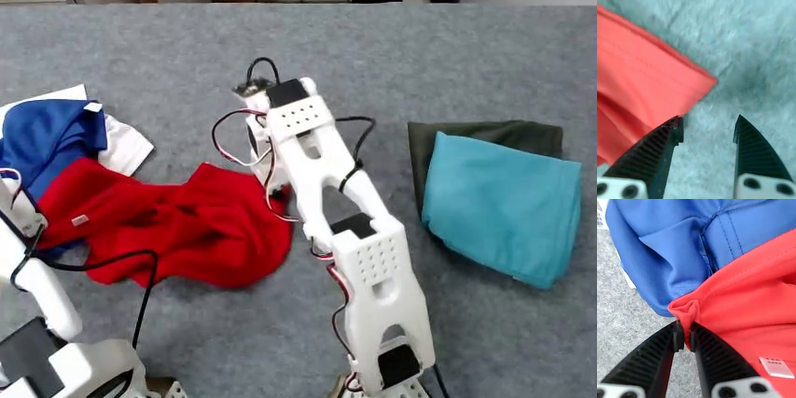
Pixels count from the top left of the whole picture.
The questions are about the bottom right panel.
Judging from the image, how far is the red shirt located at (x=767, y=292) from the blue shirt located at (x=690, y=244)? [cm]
Going straight from the red shirt located at (x=767, y=292) to the blue shirt located at (x=690, y=244) covers 6.6 cm.
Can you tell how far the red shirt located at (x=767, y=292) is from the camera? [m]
The z-distance from the camera to the red shirt located at (x=767, y=292) is 0.139 m.
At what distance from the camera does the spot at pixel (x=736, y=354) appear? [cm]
The camera sees the spot at pixel (x=736, y=354) at a depth of 9.7 cm.
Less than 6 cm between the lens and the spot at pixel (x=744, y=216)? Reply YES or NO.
NO
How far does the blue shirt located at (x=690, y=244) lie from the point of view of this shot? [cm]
Relative to the camera, the blue shirt located at (x=690, y=244) sits at a depth of 11.0 cm.
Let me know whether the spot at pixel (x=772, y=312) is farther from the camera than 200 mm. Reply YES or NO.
NO
